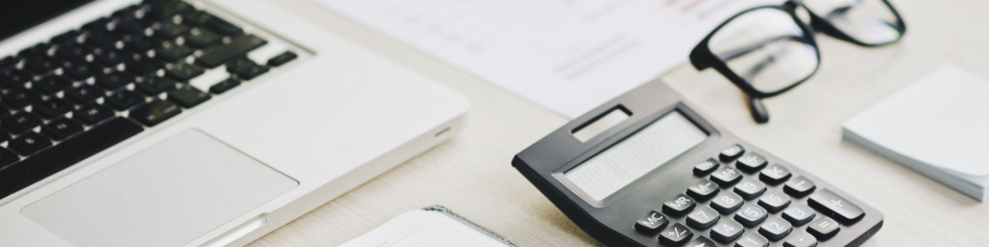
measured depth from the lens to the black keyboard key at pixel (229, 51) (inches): 26
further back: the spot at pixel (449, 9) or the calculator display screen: spot at pixel (449, 9)
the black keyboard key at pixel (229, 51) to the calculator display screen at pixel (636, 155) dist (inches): 9
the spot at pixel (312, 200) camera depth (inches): 23
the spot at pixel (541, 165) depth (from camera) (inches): 23
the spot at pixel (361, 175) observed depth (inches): 24
